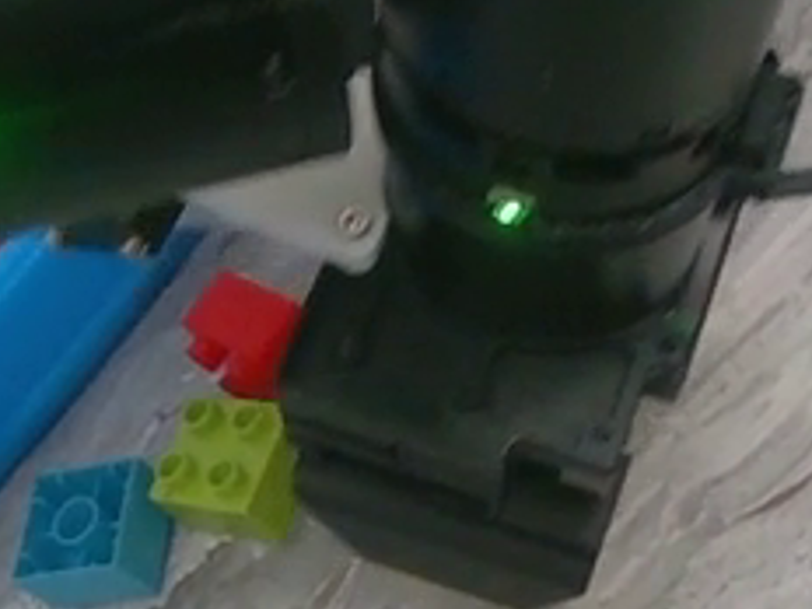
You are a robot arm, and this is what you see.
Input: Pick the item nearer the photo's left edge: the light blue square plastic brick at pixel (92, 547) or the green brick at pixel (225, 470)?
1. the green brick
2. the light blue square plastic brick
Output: 2. the light blue square plastic brick
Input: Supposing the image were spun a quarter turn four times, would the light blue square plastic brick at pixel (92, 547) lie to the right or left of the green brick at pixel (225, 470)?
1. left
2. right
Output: 1. left
